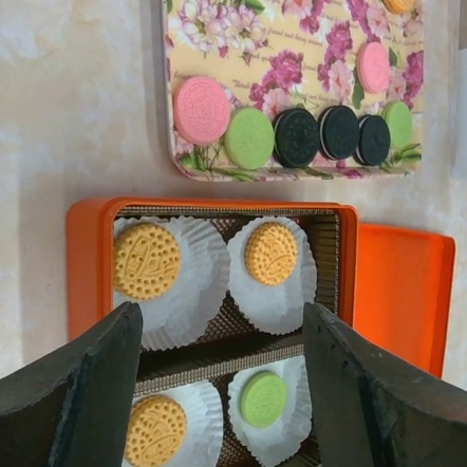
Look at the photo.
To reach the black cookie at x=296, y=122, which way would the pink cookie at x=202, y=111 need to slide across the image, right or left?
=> right
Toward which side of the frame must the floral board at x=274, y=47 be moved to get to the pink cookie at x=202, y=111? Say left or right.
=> left
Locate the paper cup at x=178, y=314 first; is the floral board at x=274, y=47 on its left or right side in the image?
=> right
